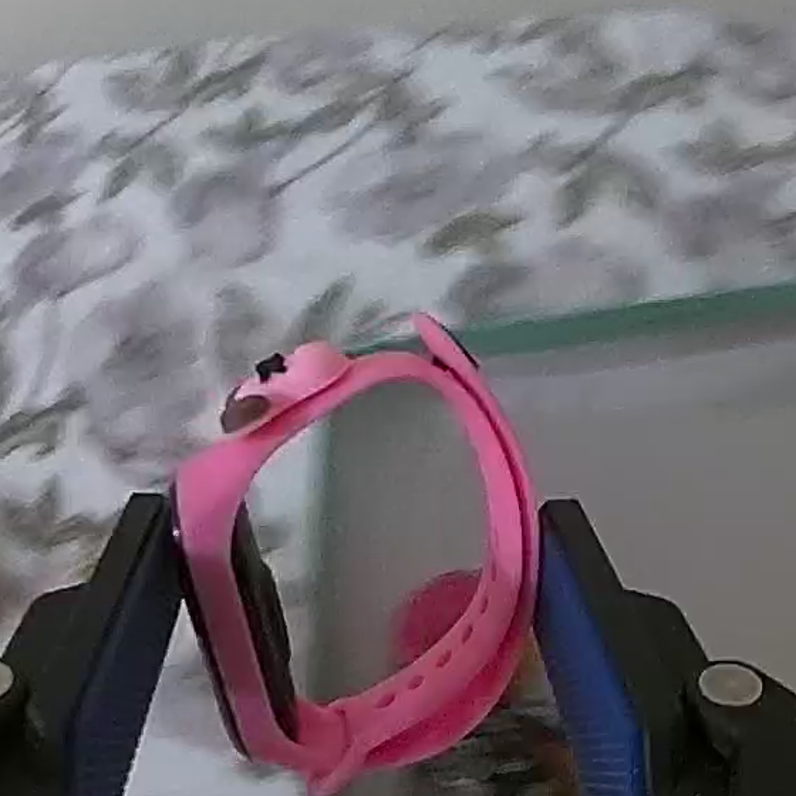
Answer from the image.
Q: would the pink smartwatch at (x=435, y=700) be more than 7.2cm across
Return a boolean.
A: false
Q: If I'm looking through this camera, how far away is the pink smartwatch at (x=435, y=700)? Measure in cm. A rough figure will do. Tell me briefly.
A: 11cm from the camera.
